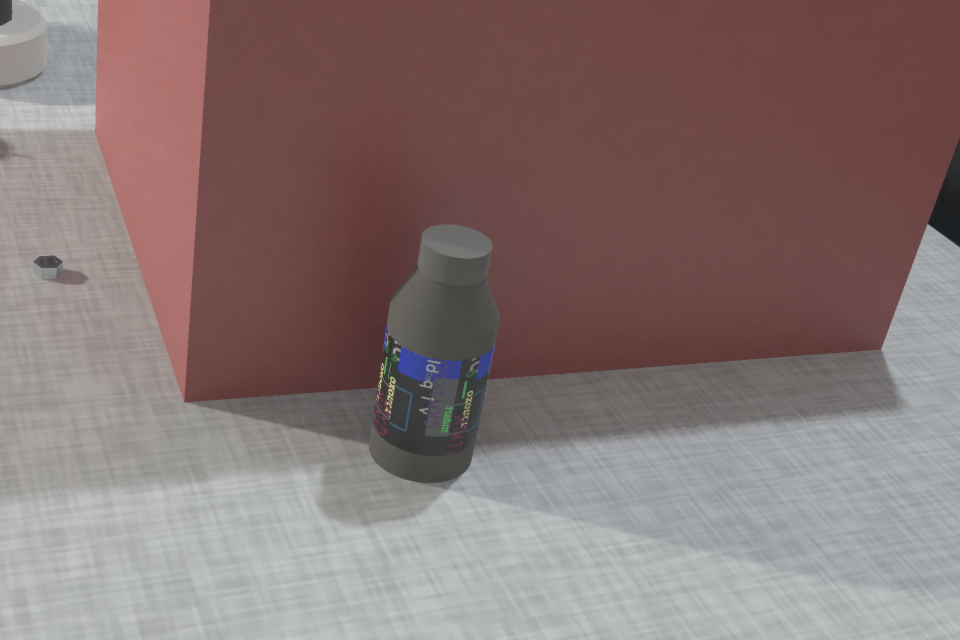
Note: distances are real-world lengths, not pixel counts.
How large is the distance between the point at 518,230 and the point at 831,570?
0.688 ft

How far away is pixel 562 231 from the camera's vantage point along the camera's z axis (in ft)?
2.122

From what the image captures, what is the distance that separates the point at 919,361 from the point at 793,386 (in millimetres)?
97

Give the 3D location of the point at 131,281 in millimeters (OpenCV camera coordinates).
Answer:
(-182, -20, 704)

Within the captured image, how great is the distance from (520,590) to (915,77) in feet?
1.097

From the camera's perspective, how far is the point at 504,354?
0.674 metres

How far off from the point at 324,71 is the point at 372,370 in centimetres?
15.7

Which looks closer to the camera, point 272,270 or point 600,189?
point 272,270

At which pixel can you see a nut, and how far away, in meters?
(48, 267), 0.689 meters

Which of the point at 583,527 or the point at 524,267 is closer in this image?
the point at 583,527

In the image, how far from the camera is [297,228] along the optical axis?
0.593 metres

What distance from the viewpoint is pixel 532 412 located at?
0.660 meters

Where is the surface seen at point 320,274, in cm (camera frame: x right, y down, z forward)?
(-7.2, -2.1, 61.0)

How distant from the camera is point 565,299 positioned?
0.670m

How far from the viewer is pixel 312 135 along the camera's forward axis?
1.874 ft

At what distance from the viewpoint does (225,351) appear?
61.3 cm

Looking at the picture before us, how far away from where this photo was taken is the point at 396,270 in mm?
624
